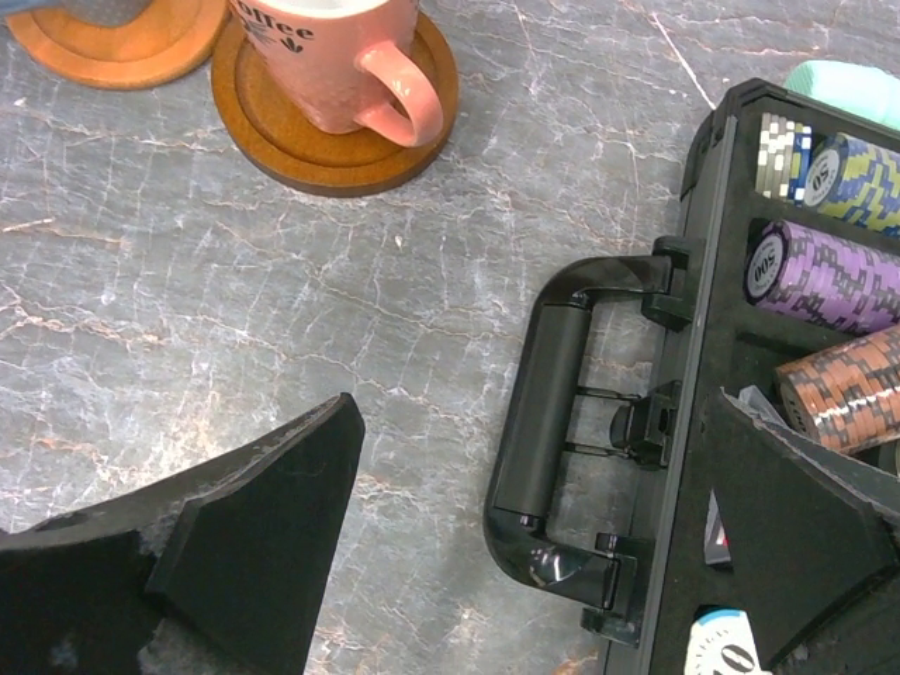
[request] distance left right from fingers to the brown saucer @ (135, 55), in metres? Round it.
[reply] Approximately 0.18 m left.
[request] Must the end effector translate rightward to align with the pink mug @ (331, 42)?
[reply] No.
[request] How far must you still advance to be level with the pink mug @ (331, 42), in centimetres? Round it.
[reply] About 12 cm.
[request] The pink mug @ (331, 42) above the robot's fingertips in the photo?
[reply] Yes.
